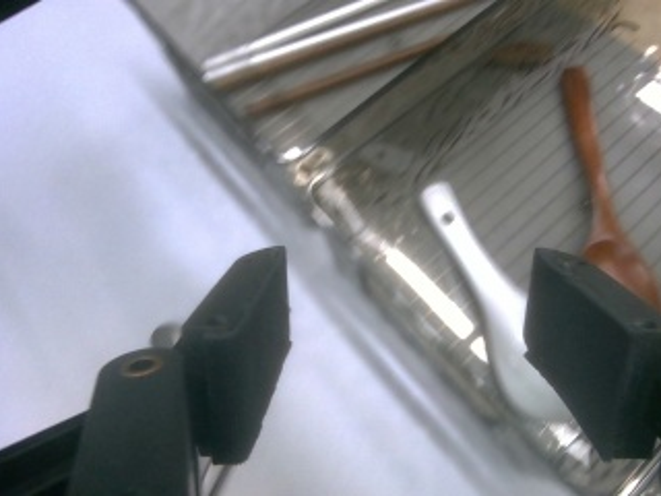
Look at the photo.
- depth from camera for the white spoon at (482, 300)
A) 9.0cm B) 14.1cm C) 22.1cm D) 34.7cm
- C) 22.1cm
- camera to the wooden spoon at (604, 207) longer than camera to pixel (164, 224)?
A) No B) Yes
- A) No
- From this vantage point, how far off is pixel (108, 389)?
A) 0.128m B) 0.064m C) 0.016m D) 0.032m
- B) 0.064m
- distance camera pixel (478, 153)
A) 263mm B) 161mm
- A) 263mm
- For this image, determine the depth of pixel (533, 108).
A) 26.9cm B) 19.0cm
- A) 26.9cm
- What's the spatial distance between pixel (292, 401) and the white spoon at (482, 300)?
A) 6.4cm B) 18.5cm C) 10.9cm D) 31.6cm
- C) 10.9cm
